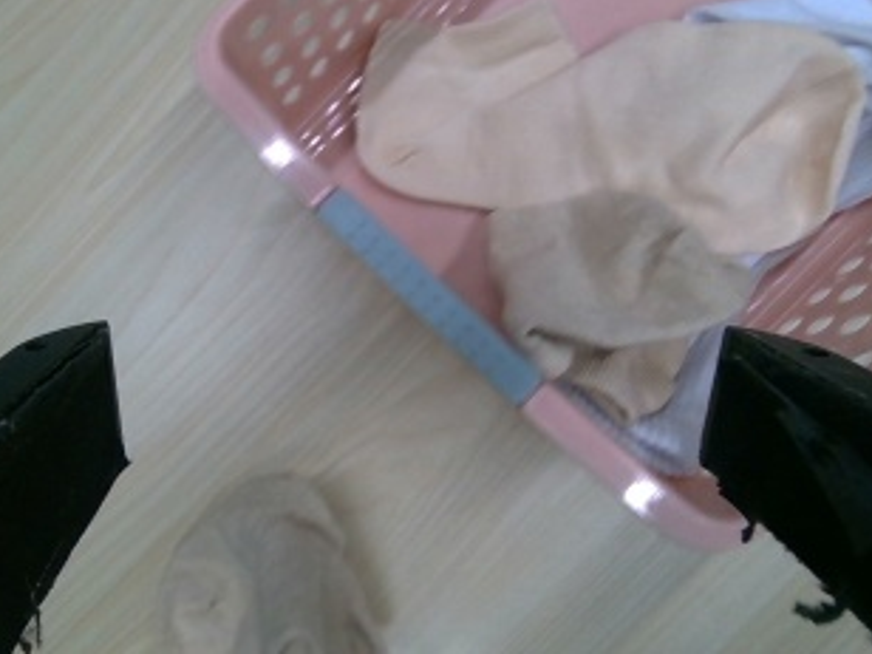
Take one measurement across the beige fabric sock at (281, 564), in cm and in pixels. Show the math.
True size ~ 6.9 cm
Opposite edges: (171, 564), (346, 564)
Size in the image = 346 - 171 = 175 px
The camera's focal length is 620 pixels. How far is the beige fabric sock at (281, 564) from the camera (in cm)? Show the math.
Depth = focal length * true size / size in the image = 620 * 6.9 / 175 = 24.4 cm
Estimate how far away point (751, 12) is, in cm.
23.1
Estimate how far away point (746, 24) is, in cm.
21.1
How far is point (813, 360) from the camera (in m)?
0.077
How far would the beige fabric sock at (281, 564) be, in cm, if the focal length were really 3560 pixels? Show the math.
Depth = focal length * true size / size in the image = 3560 * 6.9 / 175 = 140.4 cm
